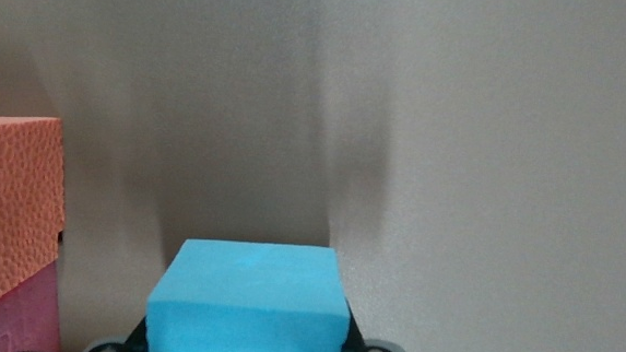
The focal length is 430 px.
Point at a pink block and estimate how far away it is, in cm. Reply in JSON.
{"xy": [20, 323], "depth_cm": 16.2}
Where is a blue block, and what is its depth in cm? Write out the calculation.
Location: (248, 318)
Edges: (148, 333), (345, 333)
Size in the image = 345 − 148 = 197 px
True size ≈ 5.7 cm
Distance = focal length × true size ÷ size in the image = 430 × 5.7 ÷ 197 = 12.4 cm
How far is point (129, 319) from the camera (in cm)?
18.9
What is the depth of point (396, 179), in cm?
17.6
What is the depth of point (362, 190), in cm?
17.7
